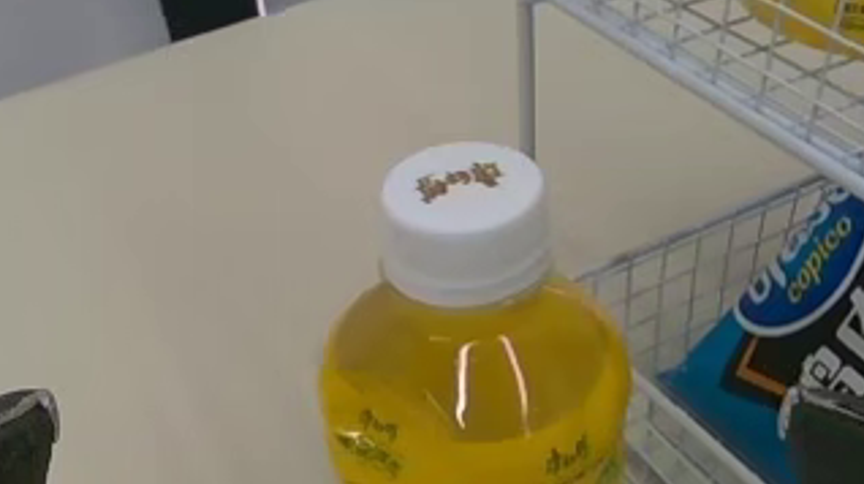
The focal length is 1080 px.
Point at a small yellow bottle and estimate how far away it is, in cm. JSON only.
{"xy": [479, 458], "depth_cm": 19.4}
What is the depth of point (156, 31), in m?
0.758
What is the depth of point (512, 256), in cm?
18.3
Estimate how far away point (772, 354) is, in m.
0.280
